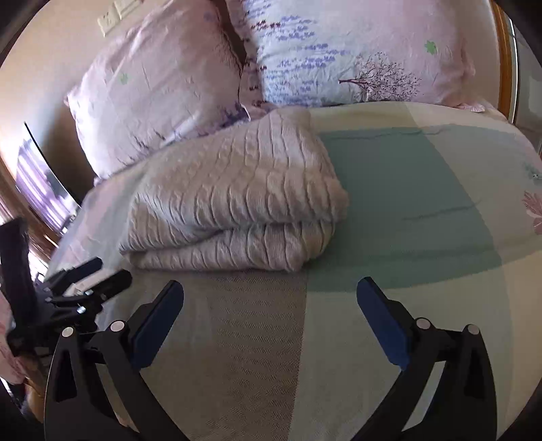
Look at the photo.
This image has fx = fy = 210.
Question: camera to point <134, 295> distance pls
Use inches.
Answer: around 7.1 inches

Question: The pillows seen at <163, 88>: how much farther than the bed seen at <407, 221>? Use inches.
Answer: around 5.6 inches

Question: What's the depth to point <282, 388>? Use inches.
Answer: around 4.1 inches

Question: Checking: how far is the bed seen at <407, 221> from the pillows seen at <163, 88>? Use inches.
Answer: around 16.3 inches

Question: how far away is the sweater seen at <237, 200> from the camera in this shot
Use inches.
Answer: around 5.8 inches

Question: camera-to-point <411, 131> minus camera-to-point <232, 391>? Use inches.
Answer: around 4.1 inches

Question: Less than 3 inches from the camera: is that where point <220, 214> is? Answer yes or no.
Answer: no

